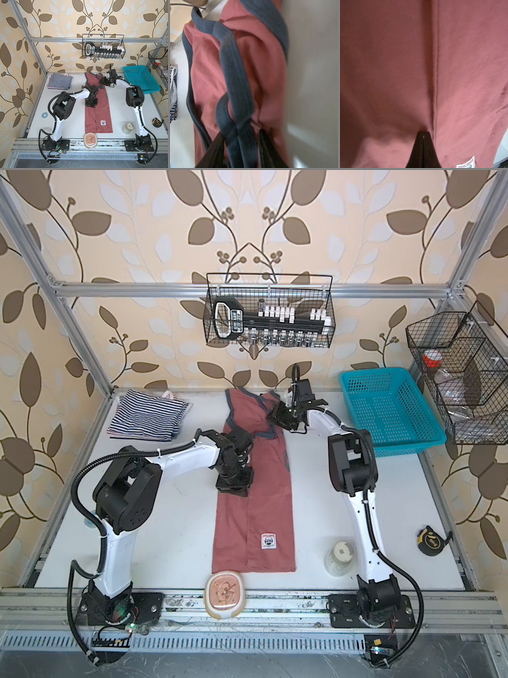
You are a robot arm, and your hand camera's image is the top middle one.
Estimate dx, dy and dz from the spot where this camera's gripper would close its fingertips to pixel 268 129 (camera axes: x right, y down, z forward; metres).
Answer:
(0.027, -0.011, -0.008)

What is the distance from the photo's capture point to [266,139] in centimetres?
7.9

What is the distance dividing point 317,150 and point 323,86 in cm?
4.7

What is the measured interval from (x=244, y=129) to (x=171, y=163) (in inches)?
23.65

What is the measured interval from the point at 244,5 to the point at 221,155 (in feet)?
0.394

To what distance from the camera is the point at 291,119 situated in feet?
0.299

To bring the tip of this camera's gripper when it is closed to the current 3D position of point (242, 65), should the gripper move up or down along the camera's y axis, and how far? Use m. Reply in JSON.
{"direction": "up", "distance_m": 0.062}

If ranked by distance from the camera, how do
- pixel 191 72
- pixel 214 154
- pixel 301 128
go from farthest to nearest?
pixel 191 72 > pixel 301 128 > pixel 214 154

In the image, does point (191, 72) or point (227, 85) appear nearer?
point (227, 85)

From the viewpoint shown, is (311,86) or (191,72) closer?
(311,86)

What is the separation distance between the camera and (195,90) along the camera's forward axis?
143 millimetres

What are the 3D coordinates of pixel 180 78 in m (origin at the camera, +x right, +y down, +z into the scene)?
(-0.232, -0.017, 0.265)

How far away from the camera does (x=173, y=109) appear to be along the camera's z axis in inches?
11.56

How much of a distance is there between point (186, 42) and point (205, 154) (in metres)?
0.188

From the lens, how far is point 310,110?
0.083 m

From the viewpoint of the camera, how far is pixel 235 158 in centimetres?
8.6

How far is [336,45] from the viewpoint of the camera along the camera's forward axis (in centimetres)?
7.0

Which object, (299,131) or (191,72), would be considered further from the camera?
(191,72)

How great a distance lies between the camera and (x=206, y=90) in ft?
0.437

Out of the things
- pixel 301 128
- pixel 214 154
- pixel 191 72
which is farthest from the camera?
pixel 191 72

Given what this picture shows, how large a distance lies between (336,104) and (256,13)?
0.086m

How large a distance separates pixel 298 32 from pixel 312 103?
0.055 meters

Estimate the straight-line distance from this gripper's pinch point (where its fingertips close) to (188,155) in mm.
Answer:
287

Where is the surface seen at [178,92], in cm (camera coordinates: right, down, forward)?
(-25.5, 2.6, 28.4)

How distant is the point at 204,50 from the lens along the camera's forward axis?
0.378 feet

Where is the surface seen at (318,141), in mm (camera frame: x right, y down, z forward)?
(49, 42, 81)

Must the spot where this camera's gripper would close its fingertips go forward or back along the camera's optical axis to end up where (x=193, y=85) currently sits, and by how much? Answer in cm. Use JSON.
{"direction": "forward", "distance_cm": 4.6}
